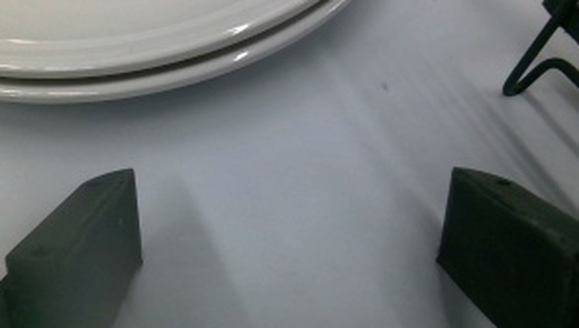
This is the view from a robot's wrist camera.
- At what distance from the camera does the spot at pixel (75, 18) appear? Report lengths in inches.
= 5.4
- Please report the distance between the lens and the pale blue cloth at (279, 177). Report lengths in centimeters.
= 11.6
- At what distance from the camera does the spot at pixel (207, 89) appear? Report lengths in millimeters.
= 130
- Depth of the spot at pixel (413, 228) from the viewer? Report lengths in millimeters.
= 111
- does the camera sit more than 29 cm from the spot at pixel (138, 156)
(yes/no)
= No.
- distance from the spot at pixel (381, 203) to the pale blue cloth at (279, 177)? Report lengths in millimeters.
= 28
